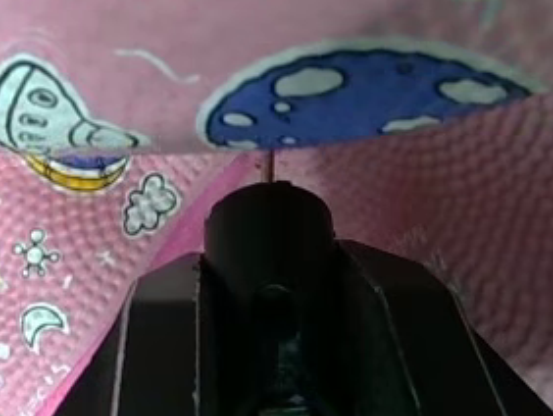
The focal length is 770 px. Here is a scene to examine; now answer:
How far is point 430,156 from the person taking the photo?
0.344ft

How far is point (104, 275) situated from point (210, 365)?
0.05 m

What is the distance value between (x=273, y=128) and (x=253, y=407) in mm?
36

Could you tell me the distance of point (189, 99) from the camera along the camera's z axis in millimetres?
63

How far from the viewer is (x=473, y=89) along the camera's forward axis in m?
0.07

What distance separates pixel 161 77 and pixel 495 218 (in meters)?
0.05

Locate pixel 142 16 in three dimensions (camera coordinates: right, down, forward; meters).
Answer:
(-0.010, -0.015, 0.058)

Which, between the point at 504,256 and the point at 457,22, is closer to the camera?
the point at 457,22

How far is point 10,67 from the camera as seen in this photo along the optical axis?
0.06m

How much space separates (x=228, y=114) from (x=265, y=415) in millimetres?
39

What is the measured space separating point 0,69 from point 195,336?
3.1 cm

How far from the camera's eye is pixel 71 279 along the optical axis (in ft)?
0.39

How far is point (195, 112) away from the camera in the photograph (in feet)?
0.21

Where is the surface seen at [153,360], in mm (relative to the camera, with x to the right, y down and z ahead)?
(-12, 14, 71)

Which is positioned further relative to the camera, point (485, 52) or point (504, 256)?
point (504, 256)

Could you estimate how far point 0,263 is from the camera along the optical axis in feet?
0.38

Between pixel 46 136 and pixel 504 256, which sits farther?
pixel 504 256

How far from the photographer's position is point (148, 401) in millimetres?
66

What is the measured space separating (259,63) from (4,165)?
0.216 ft

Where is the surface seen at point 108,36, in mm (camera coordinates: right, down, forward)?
(-13, -13, 59)

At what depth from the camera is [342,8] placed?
2.28 inches
